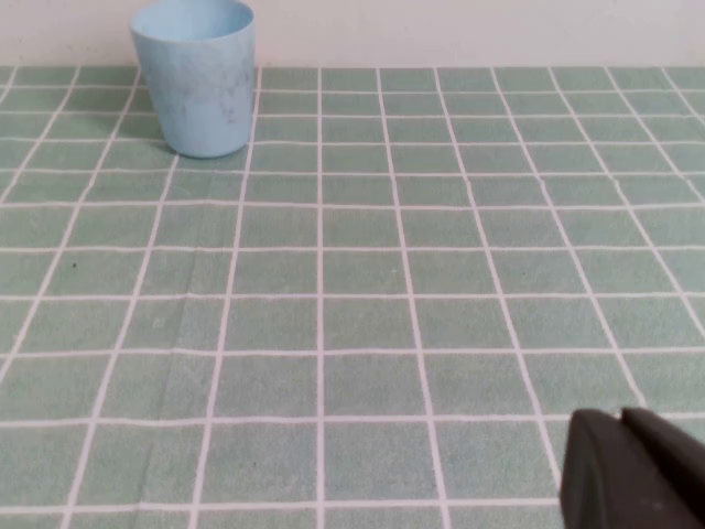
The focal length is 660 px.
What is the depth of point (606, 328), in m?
0.35
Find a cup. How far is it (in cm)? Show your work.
Location: (196, 75)
Edge pixels: (144, 79), (255, 79)
Span in pixels = 255 - 144 = 111 px
Physical span ~ 7.0 cm
Distance from the camera = focal length * physical span / span in pixels = 660 * 7.0 / 111 = 41.6 cm
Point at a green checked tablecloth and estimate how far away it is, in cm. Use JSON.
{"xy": [364, 309], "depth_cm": 35.0}
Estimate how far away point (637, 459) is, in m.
0.09
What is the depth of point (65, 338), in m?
0.32
